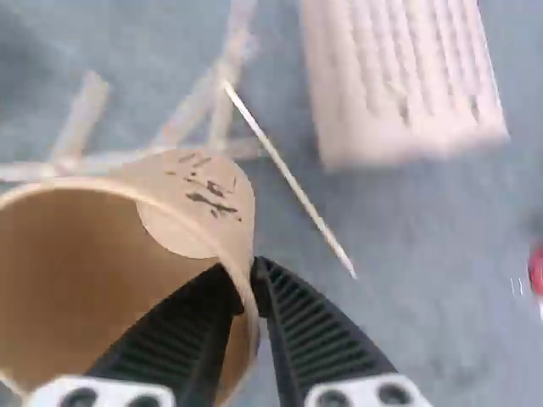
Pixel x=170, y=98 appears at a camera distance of 30cm.
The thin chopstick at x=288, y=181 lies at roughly 32cm from the camera.
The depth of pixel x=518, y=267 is 38cm.
